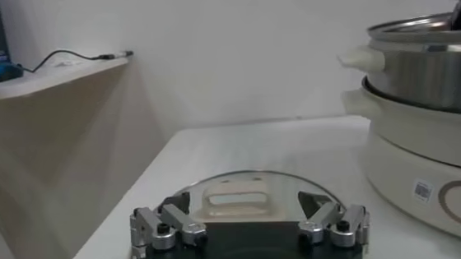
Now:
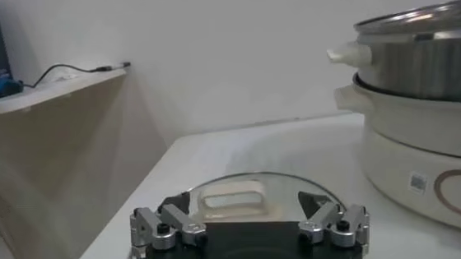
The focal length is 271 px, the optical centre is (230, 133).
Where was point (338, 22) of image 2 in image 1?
[346, 23]
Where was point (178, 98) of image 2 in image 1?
[180, 90]
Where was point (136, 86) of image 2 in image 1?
[138, 77]
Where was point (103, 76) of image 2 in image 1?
[105, 64]
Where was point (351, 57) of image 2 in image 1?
[364, 62]
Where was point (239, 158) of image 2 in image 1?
[240, 155]
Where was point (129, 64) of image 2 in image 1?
[132, 53]
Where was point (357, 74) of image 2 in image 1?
[366, 78]
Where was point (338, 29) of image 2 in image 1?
[345, 30]
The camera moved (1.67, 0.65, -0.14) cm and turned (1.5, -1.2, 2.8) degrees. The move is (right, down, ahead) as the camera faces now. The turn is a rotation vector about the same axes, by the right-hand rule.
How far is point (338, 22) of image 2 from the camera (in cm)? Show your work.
Match in image 1: (346, 23)
Lens distortion: small
Without the rotation = (346, 23) rotated by (-1.5, 1.2, -2.8) degrees = (346, 25)
Parallax in x = 346 - 338 = 8 px, too small to triangulate
Depth by eye ~ 60.3 cm
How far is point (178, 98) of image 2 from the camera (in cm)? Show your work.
Match in image 1: (180, 90)
Lens distortion: small
Without the rotation = (180, 90) rotated by (-1.5, 1.2, -2.8) degrees = (184, 100)
Parallax in x = 184 - 178 = 6 px, too small to triangulate
Depth by eye ~ 71.8 cm
